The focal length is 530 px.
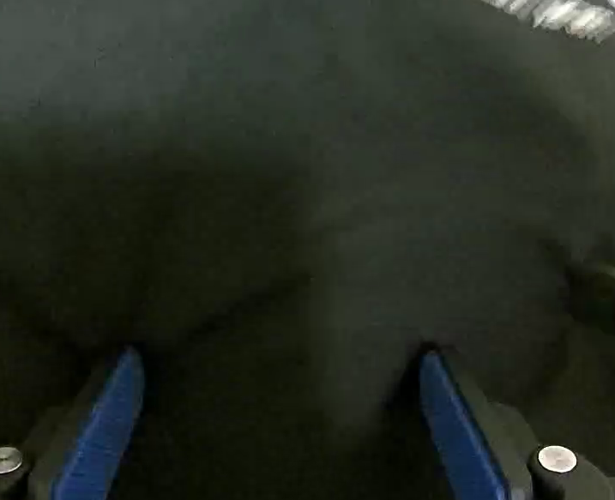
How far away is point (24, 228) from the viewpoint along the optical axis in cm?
11.4

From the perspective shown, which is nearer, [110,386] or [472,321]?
[110,386]

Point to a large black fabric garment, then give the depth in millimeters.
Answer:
[210, 141], 127 millimeters

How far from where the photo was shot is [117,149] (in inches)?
4.78

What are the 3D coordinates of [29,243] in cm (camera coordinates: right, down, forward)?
(-6.6, 0.0, 11.4)

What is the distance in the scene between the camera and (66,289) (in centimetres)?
11.6

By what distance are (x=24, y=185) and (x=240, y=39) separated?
67 mm

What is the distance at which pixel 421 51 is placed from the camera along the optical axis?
0.144 meters

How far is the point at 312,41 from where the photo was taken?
0.136 m

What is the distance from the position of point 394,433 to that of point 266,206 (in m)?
0.064

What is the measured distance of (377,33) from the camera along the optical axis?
0.141 metres

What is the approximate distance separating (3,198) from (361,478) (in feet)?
0.360

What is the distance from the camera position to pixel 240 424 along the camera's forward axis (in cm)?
11.6

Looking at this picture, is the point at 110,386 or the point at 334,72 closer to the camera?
the point at 110,386

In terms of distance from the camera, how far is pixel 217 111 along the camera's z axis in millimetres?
128

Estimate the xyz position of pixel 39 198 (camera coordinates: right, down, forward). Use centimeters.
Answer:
(-6.5, -1.2, 11.6)

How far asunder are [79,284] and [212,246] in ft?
0.109
